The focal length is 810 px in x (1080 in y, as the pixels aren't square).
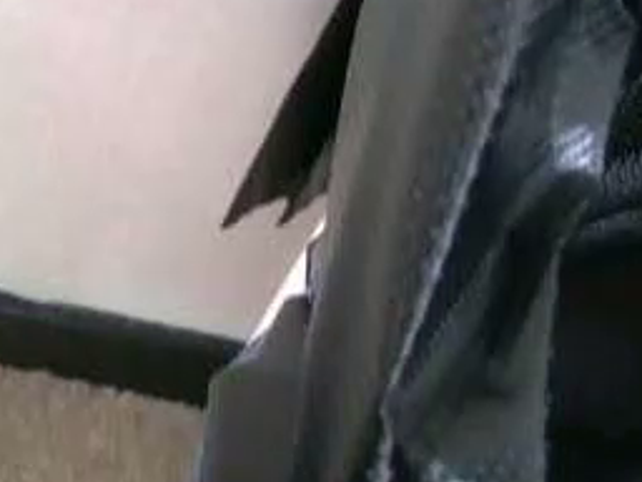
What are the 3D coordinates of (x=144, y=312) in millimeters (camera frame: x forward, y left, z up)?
(498, 111, -34)

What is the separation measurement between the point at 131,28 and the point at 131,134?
0.164 feet

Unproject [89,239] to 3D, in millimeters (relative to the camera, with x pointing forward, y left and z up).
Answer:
(457, 133, 0)

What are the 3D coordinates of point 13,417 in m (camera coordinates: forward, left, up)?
(0.490, 0.193, -0.083)

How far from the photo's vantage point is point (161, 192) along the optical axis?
44.3 cm

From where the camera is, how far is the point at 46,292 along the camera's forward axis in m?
0.480

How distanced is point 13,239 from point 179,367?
0.409 feet

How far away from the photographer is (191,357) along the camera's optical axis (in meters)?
0.516

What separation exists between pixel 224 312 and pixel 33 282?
0.382 ft

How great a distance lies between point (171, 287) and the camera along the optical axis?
1.597 feet

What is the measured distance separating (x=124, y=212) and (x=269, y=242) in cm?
8.6

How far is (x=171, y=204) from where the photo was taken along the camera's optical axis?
0.449 metres

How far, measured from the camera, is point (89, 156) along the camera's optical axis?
0.422m

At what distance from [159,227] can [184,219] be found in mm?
15

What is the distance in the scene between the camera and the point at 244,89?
41.1 centimetres

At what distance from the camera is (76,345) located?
0.498m

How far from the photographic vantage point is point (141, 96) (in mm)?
404
